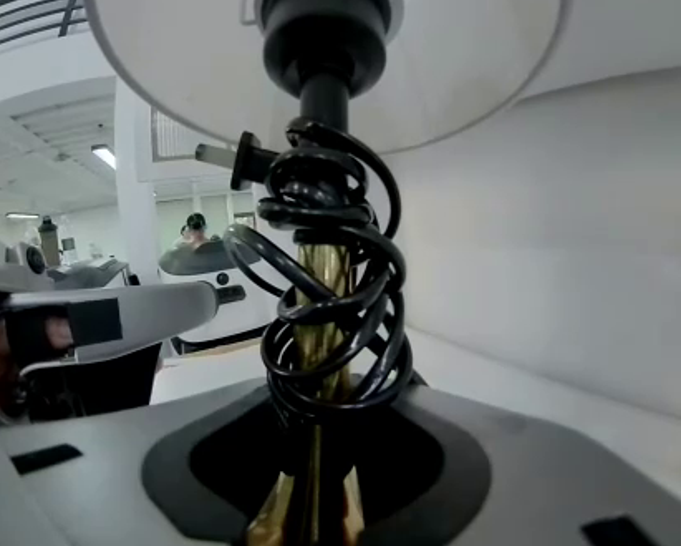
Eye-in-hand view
- how far apart the spot at (514, 190) and the spot at (121, 103)
(in inches) No need to be exact. Answer in a sentence.
- The distance of the spot at (514, 190) from the spot at (121, 103) is about 84 in.
- does the spot at (514, 190) exceed 8 in in distance from the camera
- Yes.
- What's the camera's distance to the spot at (408, 216)? (in inches) No need to be exact. Answer in a sentence.
- From the viewpoint of this photo, the spot at (408, 216) is 21 in away.
- how far away is the spot at (330, 261) from the spot at (458, 253)
(in inches) No need to be exact. Answer in a sentence.
- The 3D distance between the spot at (458, 253) and the spot at (330, 261) comes to 17 in.
- Say which is nearer to the lens: the spot at (507, 291) or the spot at (121, 103). Answer in a sentence.
- Between the spot at (507, 291) and the spot at (121, 103), the one that comes first in depth is the spot at (507, 291).
